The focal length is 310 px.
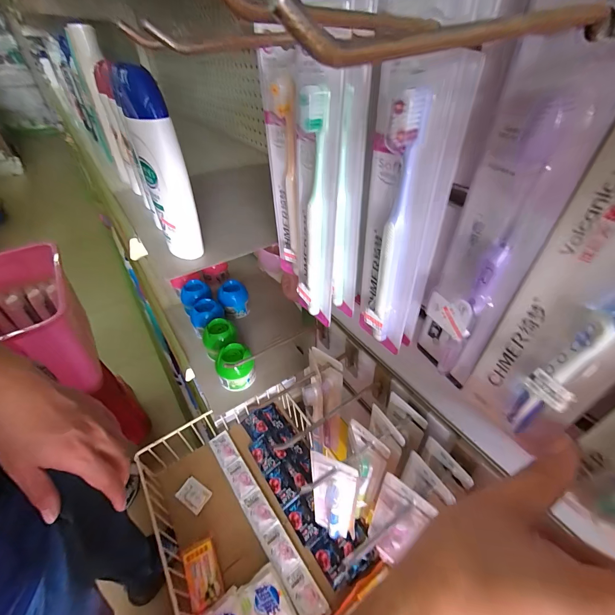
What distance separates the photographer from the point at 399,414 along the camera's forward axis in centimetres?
34.3

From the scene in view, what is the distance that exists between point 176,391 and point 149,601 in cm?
65.3

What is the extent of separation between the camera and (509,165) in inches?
6.31

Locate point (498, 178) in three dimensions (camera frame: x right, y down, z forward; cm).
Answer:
(10.5, -7.1, 17.0)

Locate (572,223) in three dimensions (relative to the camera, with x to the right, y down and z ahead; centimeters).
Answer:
(12.5, -4.0, 14.5)

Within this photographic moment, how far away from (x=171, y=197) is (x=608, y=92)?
321 millimetres

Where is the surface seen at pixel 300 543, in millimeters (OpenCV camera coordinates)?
(-14, 448, 584)

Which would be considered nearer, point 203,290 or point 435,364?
point 435,364

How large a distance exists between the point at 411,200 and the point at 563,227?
0.078m

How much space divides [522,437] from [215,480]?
66.0 cm

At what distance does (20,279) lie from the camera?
3.422 ft

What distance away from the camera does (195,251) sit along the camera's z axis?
35.6 cm

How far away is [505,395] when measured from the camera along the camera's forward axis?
8.22 inches

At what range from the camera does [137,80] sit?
10.26 inches

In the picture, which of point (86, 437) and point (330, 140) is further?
point (86, 437)

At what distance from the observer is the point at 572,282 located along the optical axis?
0.507ft

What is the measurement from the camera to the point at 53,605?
13.88 inches

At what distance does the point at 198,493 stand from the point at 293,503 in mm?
206

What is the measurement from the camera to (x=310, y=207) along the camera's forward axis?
9.37 inches

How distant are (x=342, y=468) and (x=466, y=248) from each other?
0.219 m

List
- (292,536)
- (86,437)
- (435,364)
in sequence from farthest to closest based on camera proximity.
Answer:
(292,536) → (86,437) → (435,364)

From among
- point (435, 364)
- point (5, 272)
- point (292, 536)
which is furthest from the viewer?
point (5, 272)

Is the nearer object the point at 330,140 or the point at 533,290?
the point at 533,290
